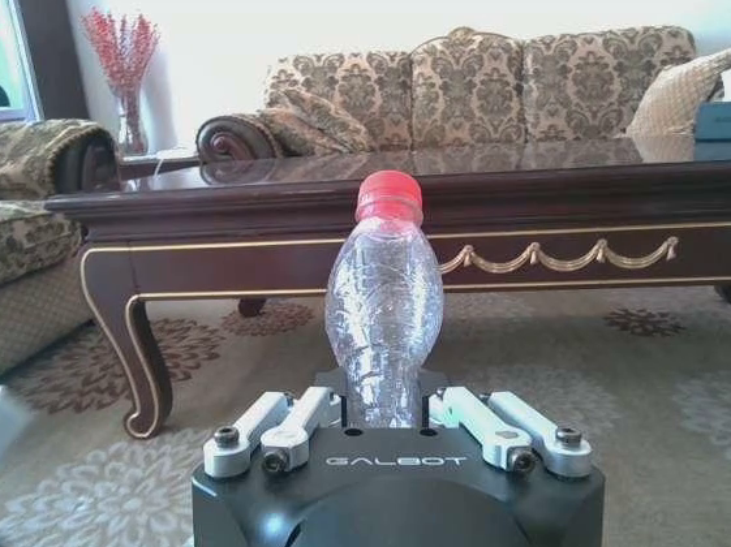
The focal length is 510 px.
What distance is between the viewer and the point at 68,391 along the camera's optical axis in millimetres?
1257

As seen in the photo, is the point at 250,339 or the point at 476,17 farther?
the point at 476,17

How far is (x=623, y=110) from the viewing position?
234.0 cm

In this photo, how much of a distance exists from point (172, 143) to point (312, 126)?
1271mm

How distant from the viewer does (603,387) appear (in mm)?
1133

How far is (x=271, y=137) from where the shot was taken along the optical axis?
6.712 feet

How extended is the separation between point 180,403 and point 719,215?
112.5cm

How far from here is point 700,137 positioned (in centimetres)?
114.2

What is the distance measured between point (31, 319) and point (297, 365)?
73.9cm

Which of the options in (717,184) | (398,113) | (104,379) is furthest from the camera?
(398,113)

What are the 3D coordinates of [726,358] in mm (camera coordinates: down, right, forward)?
(203, 857, 1225)

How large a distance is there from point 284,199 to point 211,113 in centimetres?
227.3

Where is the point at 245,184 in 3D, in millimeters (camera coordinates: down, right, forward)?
(-153, -206, 868)

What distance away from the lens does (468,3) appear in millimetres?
2613

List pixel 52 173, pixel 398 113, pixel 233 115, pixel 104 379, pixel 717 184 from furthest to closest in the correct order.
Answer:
pixel 398 113, pixel 233 115, pixel 52 173, pixel 104 379, pixel 717 184

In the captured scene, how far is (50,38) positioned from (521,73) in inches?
96.09

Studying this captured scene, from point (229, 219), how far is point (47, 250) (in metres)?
0.762

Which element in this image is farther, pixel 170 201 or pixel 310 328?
pixel 310 328

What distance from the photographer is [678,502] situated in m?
0.798

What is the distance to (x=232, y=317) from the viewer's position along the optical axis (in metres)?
1.700

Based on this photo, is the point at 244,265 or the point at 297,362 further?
the point at 297,362

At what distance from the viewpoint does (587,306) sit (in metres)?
1.605

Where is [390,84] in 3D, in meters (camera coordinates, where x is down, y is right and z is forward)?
(-0.923, 0.119, 2.468)
